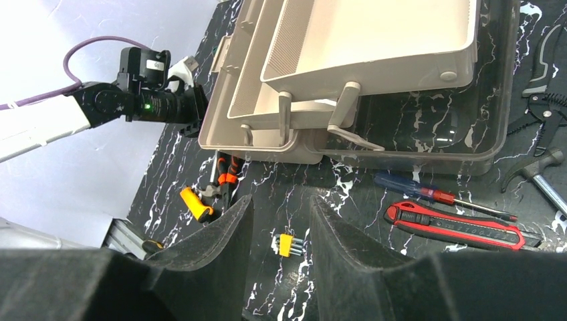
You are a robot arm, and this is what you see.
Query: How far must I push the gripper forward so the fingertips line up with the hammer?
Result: 11.0 cm.
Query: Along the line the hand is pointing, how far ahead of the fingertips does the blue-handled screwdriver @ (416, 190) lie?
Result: 12.8 cm.
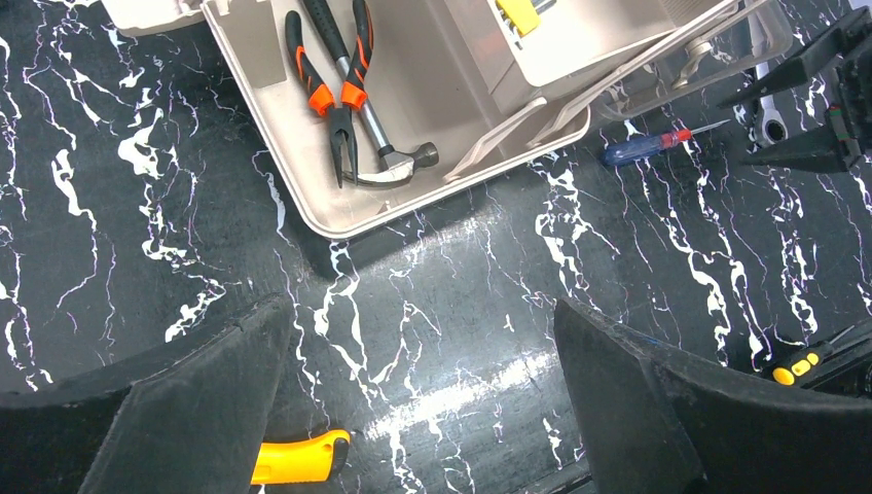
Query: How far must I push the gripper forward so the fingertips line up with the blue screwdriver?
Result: 27.5 cm.
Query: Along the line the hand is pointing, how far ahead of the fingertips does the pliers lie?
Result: 23.8 cm.
